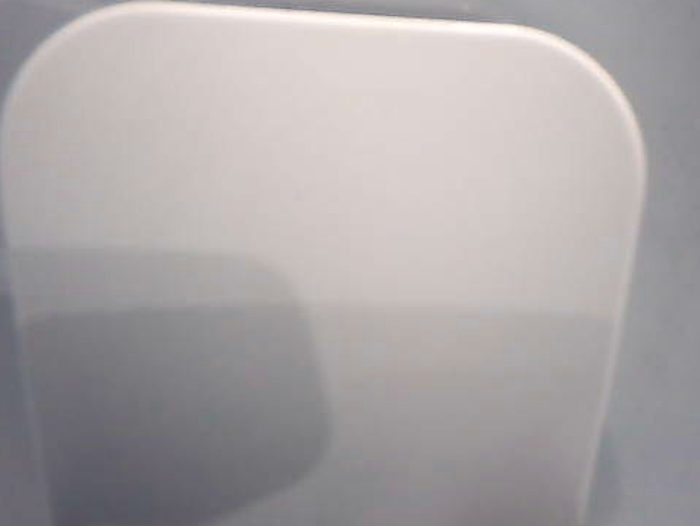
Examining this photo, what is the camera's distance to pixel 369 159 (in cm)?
6.5

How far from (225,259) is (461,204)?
0.024 metres

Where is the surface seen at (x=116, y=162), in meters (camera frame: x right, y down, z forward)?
(-0.022, -0.009, 0.064)

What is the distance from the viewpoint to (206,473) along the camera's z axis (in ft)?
0.242

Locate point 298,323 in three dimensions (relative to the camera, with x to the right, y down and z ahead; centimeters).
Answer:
(-0.5, 0.6, 6.9)

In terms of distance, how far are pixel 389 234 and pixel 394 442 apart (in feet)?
0.078

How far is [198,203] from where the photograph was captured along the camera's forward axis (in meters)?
0.066

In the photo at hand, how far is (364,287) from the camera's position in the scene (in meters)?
0.069

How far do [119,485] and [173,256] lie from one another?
26 millimetres

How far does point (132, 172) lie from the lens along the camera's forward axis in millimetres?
65

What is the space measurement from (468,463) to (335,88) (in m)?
0.043

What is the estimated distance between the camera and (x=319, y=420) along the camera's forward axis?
0.072 m

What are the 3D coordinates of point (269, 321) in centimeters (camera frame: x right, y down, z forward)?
(-0.8, 0.6, 6.9)

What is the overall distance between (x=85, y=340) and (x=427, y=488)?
0.040m

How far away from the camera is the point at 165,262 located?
67 millimetres

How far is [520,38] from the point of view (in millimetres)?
61

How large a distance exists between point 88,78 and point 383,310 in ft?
0.115

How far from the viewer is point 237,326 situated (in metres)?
0.069
